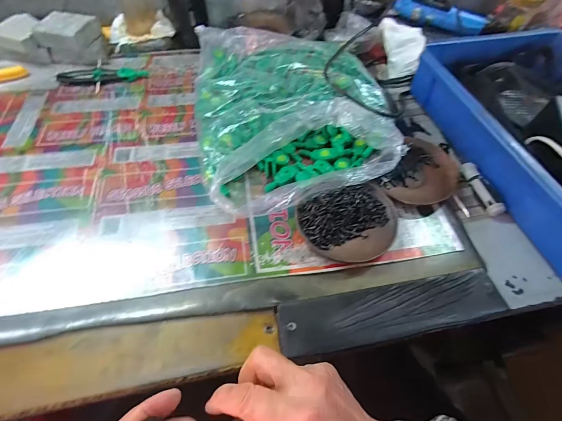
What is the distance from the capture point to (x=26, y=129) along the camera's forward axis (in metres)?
0.437

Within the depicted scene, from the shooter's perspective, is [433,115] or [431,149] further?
[433,115]

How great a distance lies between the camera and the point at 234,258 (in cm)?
32.6

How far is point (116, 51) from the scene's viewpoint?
21.63 inches

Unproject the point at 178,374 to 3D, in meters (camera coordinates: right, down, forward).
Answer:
(-0.089, 0.143, 0.260)

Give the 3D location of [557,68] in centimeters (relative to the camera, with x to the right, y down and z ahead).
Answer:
(48.7, -25.0, 52.5)

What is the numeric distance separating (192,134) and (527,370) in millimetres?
762

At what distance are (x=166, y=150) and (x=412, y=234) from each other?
0.344 m

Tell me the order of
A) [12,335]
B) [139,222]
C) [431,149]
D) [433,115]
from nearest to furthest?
[12,335]
[139,222]
[431,149]
[433,115]

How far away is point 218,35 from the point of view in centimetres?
45.4

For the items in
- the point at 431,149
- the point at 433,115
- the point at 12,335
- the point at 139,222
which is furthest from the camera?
the point at 433,115

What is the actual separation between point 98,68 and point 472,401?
1047mm

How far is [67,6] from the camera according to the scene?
545 mm

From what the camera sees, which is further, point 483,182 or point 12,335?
point 483,182

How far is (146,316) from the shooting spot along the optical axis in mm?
288

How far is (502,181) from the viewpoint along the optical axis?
370mm

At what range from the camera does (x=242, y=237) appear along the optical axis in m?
0.342

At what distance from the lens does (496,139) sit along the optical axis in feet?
1.189

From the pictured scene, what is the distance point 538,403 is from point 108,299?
2.528ft

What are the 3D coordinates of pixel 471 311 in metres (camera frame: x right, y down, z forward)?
(0.190, 0.101, 0.297)

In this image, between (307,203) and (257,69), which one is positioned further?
(257,69)

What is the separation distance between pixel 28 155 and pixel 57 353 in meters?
0.284

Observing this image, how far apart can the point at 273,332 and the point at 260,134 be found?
0.229 m
